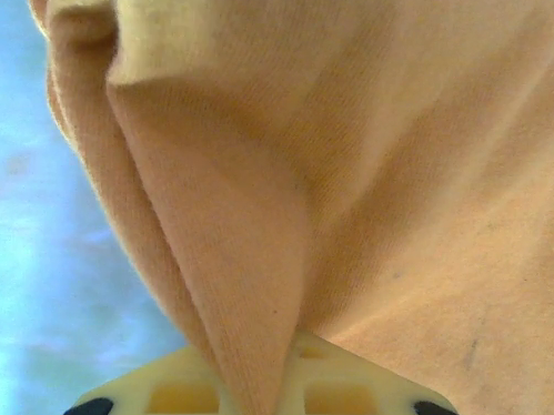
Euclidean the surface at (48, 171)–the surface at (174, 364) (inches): 3.5
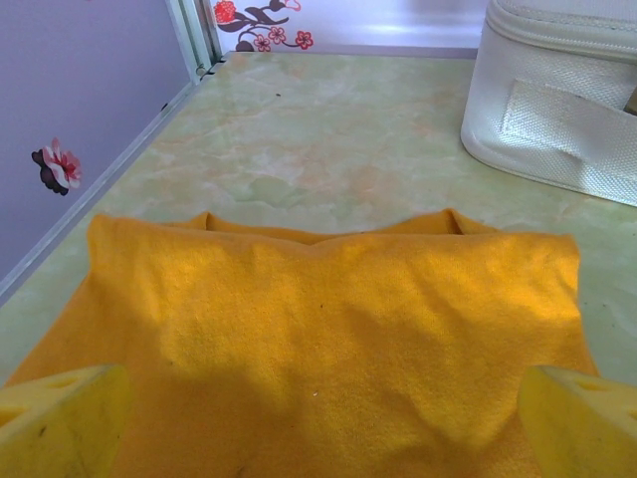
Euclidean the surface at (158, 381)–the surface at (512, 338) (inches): 5.6
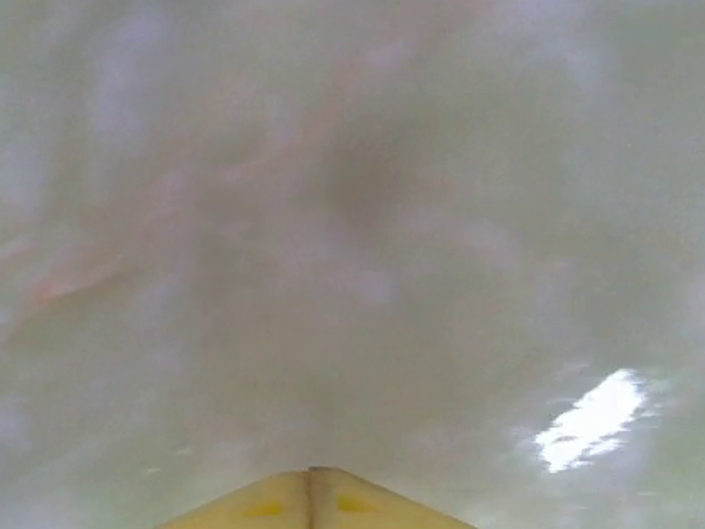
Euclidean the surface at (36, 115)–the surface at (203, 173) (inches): 1.0
